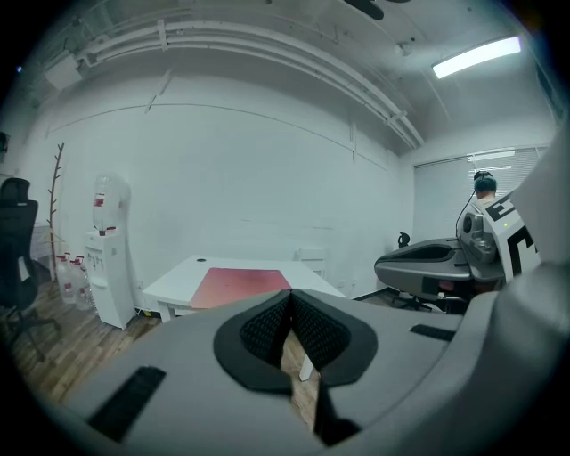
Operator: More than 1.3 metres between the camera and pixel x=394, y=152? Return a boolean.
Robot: True
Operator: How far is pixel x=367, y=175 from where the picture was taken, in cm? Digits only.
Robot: 171.9
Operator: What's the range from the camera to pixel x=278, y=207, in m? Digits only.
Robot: 1.272
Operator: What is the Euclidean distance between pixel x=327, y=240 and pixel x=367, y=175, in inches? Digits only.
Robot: 45.7
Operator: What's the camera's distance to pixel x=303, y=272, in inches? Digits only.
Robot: 35.4
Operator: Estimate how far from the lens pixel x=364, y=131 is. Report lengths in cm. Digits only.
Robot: 171.6
